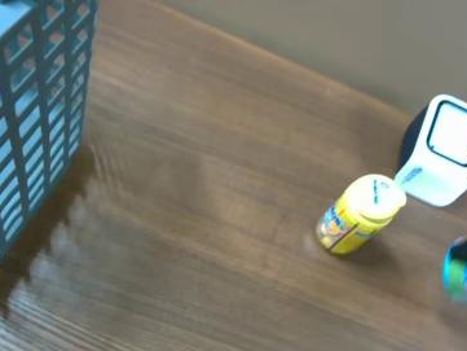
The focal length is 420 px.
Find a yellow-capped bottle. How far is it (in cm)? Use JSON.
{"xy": [361, 213], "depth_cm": 43.1}
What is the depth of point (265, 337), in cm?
44.4
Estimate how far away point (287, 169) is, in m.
0.56
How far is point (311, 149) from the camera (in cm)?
58.8
